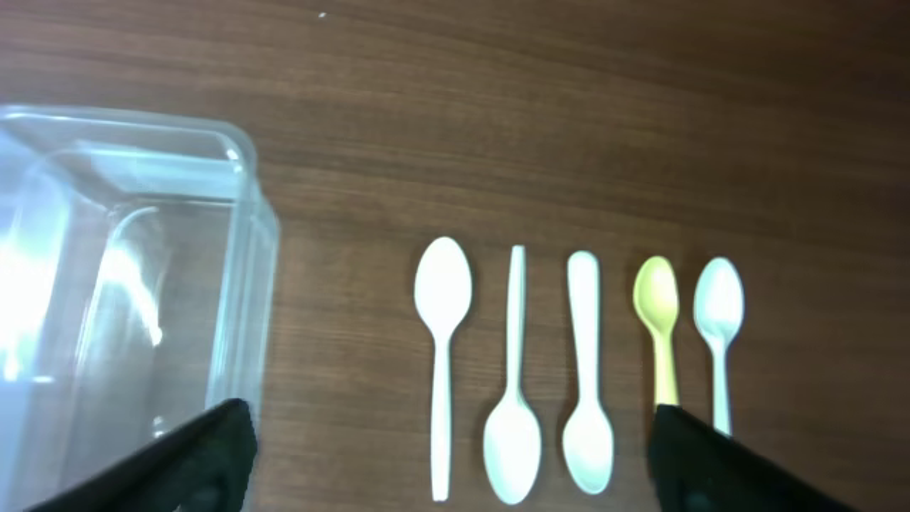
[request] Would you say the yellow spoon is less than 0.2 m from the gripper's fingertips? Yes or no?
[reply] no
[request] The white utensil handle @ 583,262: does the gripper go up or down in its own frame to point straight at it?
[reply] down
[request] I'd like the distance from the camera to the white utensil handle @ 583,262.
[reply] roughly 0.333 m
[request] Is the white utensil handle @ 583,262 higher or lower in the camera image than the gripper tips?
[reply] higher
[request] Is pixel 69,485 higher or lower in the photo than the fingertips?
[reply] lower
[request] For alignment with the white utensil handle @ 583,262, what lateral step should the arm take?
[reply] 0.094 m right
